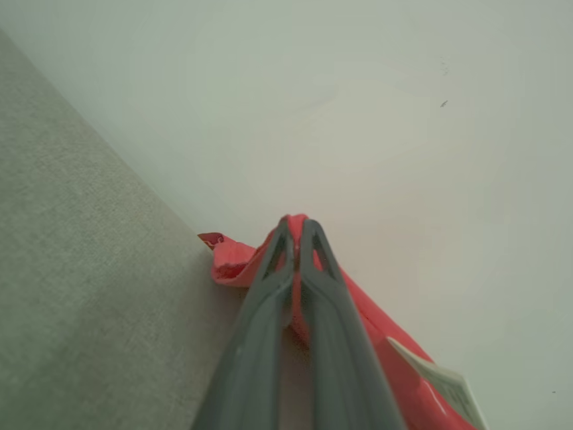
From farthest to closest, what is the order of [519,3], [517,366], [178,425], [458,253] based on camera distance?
1. [517,366]
2. [458,253]
3. [519,3]
4. [178,425]

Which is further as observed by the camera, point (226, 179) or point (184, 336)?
point (226, 179)

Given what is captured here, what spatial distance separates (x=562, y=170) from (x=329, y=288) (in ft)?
1.474

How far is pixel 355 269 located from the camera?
0.421 metres

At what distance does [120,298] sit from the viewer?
11.2 cm

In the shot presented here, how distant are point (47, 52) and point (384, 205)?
0.402 metres

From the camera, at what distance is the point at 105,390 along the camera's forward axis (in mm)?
88

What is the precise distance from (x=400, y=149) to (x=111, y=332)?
1.117 ft

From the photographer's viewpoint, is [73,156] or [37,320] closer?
[37,320]

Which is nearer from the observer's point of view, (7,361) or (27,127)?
(7,361)

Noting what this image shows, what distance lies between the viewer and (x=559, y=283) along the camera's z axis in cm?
43.8

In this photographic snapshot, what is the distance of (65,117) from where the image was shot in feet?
0.485

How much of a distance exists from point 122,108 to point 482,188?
423 millimetres

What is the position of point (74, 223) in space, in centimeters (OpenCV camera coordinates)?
(-7.6, 0.3, 11.4)

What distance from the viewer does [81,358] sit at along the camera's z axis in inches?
3.45

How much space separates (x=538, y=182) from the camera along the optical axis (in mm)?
381

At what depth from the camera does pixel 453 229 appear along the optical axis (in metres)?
0.402

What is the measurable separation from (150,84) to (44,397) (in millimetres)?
325

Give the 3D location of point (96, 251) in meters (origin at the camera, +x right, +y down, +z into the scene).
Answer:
(-0.069, 0.013, 0.116)

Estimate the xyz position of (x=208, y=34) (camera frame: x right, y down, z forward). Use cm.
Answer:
(-7.6, -17.8, 31.7)

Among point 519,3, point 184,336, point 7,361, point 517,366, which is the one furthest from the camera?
point 517,366

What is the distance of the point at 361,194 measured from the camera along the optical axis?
0.382 meters
